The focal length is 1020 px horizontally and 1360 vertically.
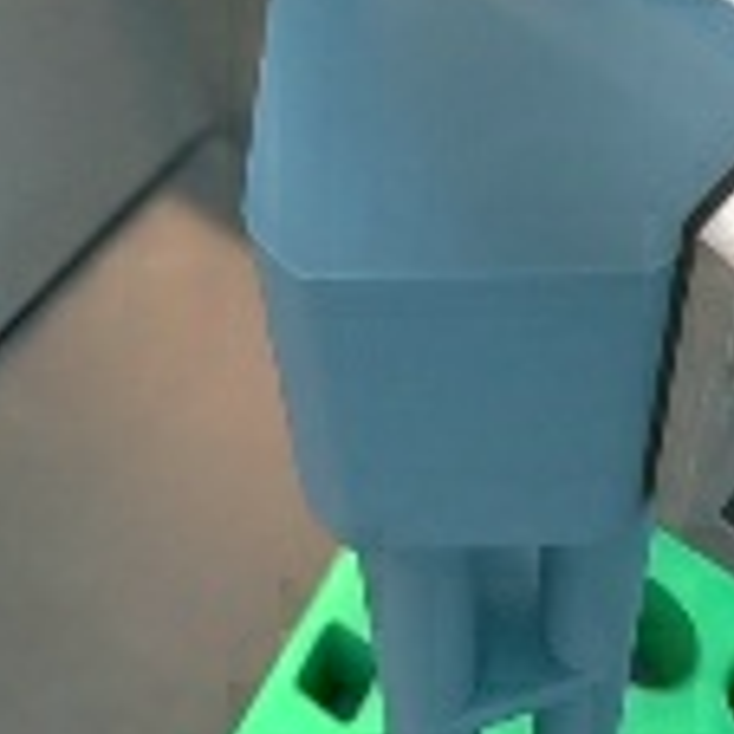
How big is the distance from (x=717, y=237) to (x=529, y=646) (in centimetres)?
10.1

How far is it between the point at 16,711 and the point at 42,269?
0.190m

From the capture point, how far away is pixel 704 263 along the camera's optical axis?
4.27 inches

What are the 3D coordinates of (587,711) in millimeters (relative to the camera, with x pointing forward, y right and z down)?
(201, 45, 53)

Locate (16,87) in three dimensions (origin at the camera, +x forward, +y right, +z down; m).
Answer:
(0.552, -0.179, -0.107)

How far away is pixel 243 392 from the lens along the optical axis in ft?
1.717

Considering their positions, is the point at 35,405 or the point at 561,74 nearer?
the point at 561,74

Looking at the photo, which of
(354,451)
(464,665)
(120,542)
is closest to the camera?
(354,451)

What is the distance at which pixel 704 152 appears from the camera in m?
0.114

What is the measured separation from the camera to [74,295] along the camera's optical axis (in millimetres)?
561

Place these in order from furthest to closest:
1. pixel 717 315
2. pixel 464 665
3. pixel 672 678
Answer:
pixel 672 678 → pixel 464 665 → pixel 717 315

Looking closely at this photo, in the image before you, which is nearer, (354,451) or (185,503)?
(354,451)

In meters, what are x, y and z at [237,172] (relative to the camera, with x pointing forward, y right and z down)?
(0.602, -0.073, -0.083)

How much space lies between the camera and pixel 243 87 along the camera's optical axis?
23.11 inches

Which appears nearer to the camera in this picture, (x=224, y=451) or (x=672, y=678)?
(x=672, y=678)

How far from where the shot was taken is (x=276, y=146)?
0.122 metres

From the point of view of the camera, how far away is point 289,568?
1.552 feet

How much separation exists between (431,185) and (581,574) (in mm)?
77

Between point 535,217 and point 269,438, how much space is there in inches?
15.90

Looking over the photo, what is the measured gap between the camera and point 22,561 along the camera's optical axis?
48.2 centimetres

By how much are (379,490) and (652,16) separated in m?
0.057

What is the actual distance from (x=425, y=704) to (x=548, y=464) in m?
0.061

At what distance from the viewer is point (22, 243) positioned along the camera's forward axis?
21.83 inches
